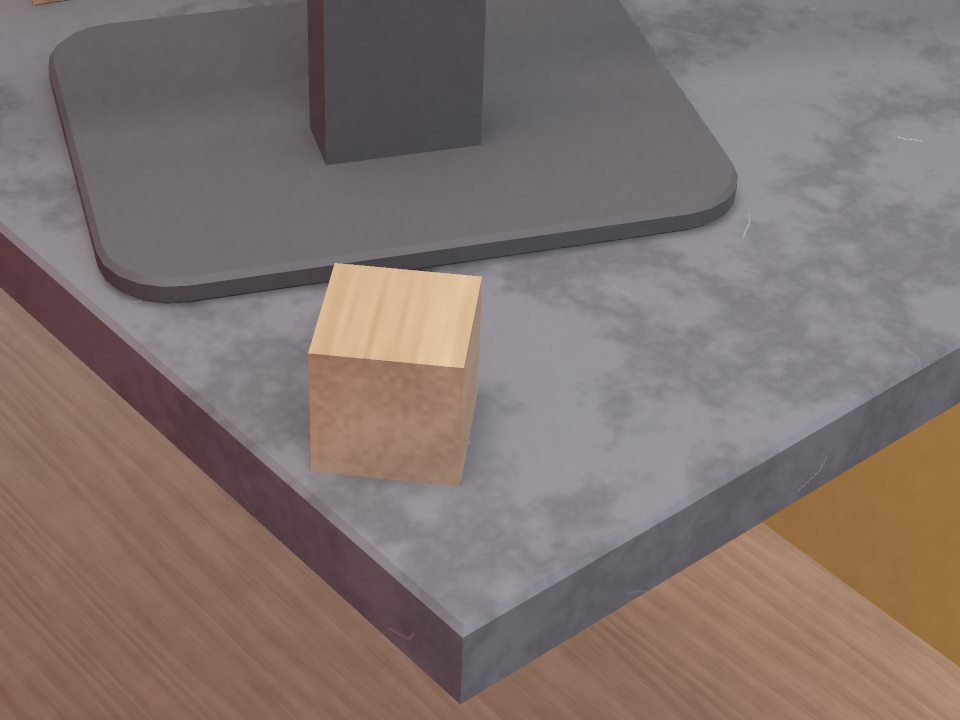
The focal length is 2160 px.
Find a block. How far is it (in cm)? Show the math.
Pixel: (394, 374)
Endpoints: (383, 478), (402, 269)
Span in pixels = √((402 - 383)² + (478 - 269)²) = 210 px
Actual span ≈ 6.1 cm
Distance from the camera = focal length · actual span / span in pixels = 2160 · 6.1 / 210 = 62.7 cm
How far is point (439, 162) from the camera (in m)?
0.74
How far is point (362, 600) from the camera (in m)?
0.62
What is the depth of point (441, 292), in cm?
62.3
